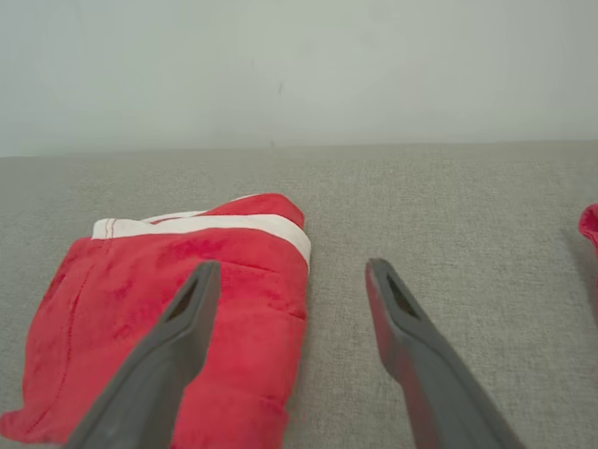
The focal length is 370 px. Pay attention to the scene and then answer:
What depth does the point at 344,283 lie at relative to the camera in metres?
0.245

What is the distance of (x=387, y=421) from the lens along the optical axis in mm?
179

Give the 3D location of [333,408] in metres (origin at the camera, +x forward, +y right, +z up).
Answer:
(0.188, 0.019, -0.100)

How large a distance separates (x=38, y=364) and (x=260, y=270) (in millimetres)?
134

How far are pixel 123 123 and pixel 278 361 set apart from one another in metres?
0.585

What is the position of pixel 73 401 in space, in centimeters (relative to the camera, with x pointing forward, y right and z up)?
(17.2, -11.3, -8.8)

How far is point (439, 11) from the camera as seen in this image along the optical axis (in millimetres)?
437

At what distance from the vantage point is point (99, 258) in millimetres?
234

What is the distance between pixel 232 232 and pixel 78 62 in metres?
0.510

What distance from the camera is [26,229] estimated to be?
0.348 m

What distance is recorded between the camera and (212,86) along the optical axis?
1.819 feet

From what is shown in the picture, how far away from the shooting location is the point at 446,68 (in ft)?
1.561

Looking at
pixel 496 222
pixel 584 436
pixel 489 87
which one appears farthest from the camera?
pixel 489 87

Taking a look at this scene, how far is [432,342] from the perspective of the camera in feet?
0.251

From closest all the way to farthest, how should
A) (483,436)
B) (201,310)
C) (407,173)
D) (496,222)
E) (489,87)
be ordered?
1. (483,436)
2. (201,310)
3. (496,222)
4. (407,173)
5. (489,87)

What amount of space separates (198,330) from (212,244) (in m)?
0.142

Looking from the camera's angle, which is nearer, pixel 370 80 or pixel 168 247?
pixel 168 247

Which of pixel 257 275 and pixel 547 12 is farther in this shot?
pixel 547 12

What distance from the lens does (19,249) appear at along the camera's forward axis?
326mm

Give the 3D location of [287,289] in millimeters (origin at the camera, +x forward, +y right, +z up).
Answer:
(205, -7, -37)

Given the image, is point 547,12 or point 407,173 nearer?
point 407,173

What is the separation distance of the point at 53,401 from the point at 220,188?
0.740 ft

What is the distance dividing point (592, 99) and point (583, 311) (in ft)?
1.276
